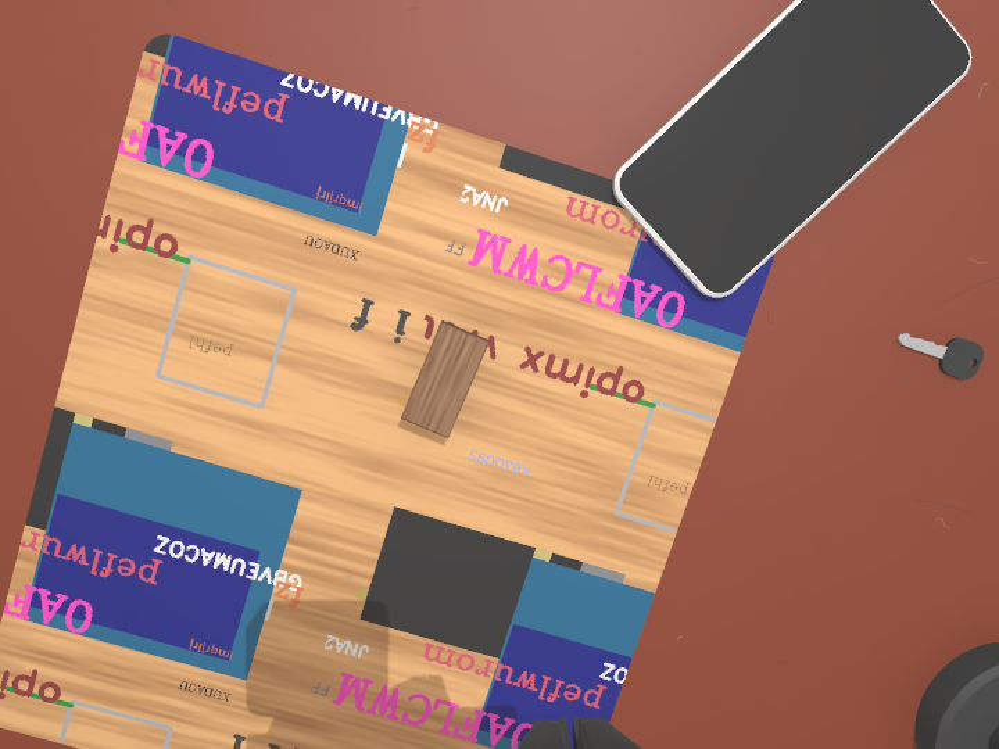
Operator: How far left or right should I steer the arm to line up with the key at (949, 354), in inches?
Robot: right: 8.1
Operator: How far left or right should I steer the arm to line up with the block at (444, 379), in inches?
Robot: left: 1.4
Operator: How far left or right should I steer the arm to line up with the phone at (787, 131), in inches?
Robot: right: 4.7
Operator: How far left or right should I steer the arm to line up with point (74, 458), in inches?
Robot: left: 8.4
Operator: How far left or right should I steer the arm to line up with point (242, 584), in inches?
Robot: left: 5.4
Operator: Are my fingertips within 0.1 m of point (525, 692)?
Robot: no
